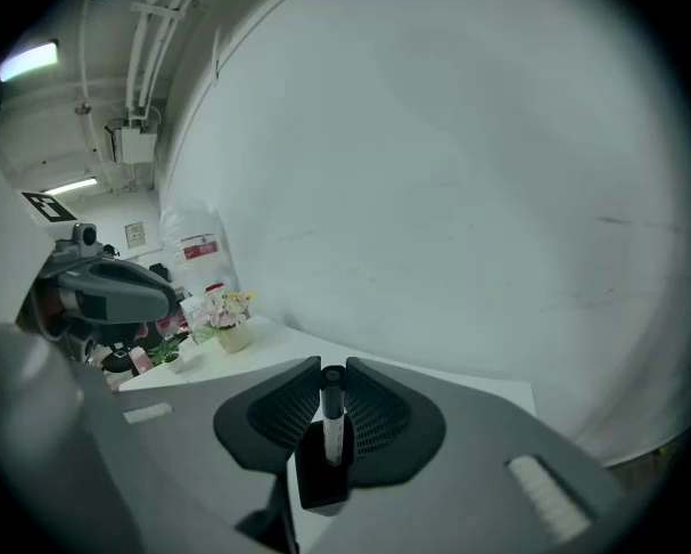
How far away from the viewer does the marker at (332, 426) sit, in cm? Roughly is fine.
11 centimetres
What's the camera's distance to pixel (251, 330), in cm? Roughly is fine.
57 centimetres
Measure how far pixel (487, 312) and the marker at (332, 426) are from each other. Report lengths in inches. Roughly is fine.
13 inches
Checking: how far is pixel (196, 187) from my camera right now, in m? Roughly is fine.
0.86 metres
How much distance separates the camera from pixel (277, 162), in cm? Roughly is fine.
44 centimetres
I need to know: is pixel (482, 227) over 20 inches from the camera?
no
